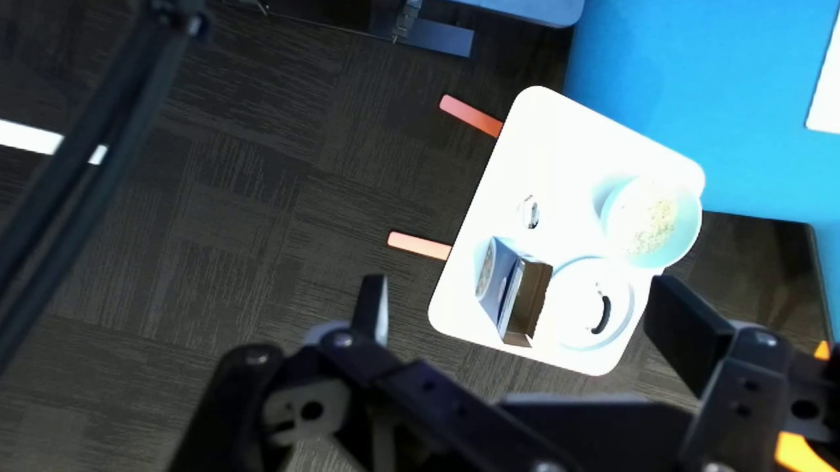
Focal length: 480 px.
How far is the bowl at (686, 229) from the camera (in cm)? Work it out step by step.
Physical span ~ 14.6 cm
Opposite edges: (601, 210), (696, 236)
Apparent span = sqrt((696 - 601)**2 + (236 - 210)**2) = 98 px
Distance from the camera = focal length * physical span / apparent span = 480 * 14.6 / 98 = 71.5 cm
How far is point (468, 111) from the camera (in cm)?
131.3
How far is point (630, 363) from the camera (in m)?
1.573
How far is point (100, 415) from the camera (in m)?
1.384
